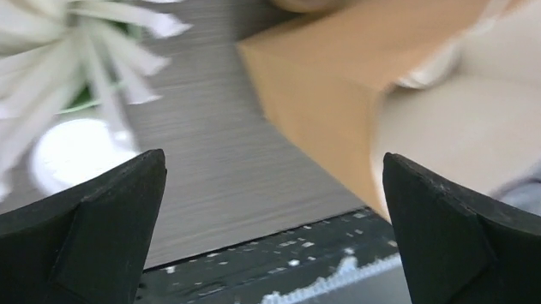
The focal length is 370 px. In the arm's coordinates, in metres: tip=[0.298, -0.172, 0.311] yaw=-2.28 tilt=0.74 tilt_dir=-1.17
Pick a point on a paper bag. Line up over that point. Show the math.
Paper bag: pixel (530, 91)
Where the gripper would land: (177, 77)
Offset right in the picture: about 0.291 m
Offset up in the picture: about -0.003 m
Picture right, in the arm's axes = (cos(yaw), sin(yaw)) = (cos(-2.28), sin(-2.28)) = (-0.651, -0.759)
Picture up, in the arm's axes = (-sin(yaw), cos(yaw)) = (0.759, -0.651)
Move = offset right * picture right + offset up * picture up = 0.291 * (-0.651, -0.759) + (-0.003) * (0.759, -0.651) = (-0.192, -0.219) m
New position = tip + move = (0.298, -0.172) + (-0.192, -0.219) = (0.106, -0.391) m
Length of the move = sqrt((-0.192)^2 + (-0.219)^2) = 0.291 m
Lined up before moving (within 0.02 m)? 0.291 >= 0.02, so no
